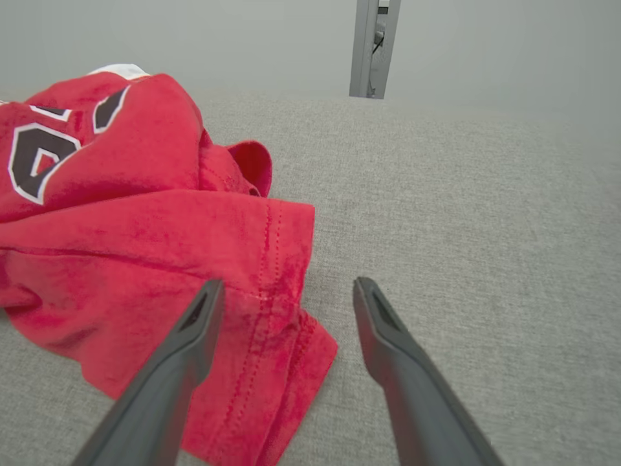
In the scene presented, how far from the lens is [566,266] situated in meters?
0.165

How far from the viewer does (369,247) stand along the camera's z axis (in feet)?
0.541

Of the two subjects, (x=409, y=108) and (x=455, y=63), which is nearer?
(x=409, y=108)

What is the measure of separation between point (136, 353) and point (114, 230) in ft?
0.144

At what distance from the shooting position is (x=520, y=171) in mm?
227

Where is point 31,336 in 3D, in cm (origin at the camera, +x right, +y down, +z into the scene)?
(-11.7, 4.3, 12.2)

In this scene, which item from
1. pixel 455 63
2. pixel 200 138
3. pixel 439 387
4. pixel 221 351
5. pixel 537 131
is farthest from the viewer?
pixel 455 63

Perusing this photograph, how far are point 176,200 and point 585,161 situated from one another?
0.287m

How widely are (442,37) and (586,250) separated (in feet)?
1.598

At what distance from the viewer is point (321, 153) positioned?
0.232 metres

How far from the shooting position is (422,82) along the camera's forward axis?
58.2 centimetres

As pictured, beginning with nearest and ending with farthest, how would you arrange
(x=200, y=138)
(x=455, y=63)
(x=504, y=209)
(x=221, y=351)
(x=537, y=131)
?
(x=221, y=351) → (x=200, y=138) → (x=504, y=209) → (x=537, y=131) → (x=455, y=63)

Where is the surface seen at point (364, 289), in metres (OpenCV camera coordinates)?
(0.016, 0.017, 0.097)

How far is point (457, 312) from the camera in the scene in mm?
142

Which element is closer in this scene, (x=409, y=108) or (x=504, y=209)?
(x=504, y=209)

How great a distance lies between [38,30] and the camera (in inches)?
23.97

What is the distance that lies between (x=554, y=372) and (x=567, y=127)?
0.263 meters

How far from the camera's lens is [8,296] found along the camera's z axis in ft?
0.393

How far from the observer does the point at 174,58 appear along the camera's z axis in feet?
2.006

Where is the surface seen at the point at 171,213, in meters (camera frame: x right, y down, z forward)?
(-0.048, -0.007, 0.108)

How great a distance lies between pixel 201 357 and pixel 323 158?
174 mm

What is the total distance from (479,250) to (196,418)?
0.148m

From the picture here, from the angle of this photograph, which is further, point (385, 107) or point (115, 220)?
point (385, 107)
